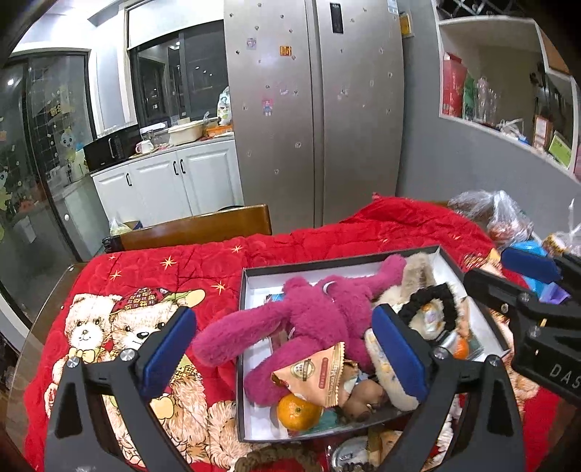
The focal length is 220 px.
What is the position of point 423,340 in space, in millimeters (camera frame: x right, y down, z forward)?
(58, 41, 74)

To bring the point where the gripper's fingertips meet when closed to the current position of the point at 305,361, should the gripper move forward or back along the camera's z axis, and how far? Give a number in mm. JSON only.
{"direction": "forward", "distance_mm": 30}

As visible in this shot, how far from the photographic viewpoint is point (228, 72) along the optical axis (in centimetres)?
77.4

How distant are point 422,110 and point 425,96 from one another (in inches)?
3.25

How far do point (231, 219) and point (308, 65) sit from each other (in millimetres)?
854

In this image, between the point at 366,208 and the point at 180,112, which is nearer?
the point at 366,208

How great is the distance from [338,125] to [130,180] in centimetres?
152.9

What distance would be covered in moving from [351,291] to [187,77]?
207.0cm

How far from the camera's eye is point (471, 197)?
0.466 meters

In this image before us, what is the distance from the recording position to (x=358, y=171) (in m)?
1.122

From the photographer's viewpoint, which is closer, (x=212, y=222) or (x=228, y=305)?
(x=228, y=305)

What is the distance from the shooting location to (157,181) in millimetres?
1431

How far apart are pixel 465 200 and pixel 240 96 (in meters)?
0.987

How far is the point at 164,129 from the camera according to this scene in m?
1.495

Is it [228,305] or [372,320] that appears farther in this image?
[228,305]

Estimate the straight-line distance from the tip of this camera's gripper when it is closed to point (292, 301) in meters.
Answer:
0.084

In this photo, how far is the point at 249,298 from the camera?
0.281 m

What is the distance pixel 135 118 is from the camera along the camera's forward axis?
4.788ft

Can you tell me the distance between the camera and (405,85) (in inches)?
34.49

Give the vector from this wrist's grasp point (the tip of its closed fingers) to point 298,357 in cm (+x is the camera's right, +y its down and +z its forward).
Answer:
(1.2, 6.0, 3.8)

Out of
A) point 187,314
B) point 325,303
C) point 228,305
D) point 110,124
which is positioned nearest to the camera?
point 187,314

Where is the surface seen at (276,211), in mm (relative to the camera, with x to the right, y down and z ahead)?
(-49, -177, 1246)

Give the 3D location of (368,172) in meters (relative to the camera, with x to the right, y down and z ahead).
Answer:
(0.459, -0.387, 1.126)

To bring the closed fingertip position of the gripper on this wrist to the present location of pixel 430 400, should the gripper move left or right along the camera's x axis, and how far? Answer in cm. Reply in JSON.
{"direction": "right", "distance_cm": 4.4}

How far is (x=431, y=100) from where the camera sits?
0.733m

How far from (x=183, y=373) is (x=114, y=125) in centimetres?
222.3

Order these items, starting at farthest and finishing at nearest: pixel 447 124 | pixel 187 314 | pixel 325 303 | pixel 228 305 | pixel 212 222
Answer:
pixel 447 124 > pixel 212 222 > pixel 228 305 > pixel 325 303 > pixel 187 314
